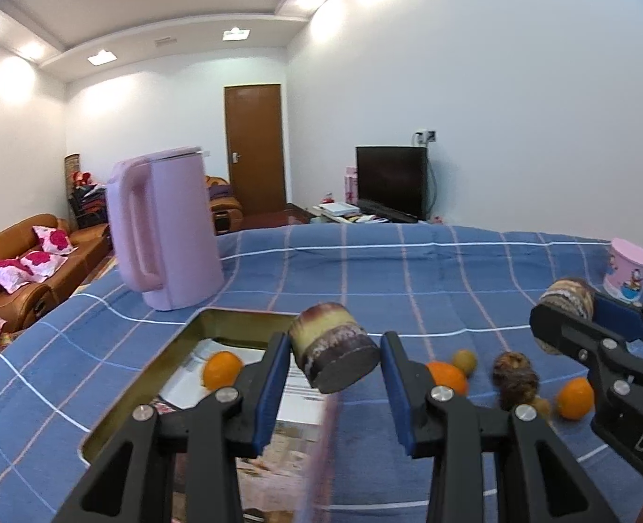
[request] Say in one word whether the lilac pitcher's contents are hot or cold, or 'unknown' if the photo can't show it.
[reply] Unknown
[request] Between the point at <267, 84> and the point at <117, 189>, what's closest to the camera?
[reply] The point at <117, 189>.
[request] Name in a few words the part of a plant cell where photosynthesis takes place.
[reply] The chloroplast
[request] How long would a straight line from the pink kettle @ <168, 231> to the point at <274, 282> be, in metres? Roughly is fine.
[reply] 0.17 metres.
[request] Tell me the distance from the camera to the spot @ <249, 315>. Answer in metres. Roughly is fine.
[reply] 0.27 metres.
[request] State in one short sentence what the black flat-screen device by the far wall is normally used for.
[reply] It is normally used for displaying video or other images.
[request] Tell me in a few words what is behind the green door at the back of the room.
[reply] The door is brown, and it's closed.
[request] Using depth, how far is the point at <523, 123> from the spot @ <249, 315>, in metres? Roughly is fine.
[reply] 1.39 metres.
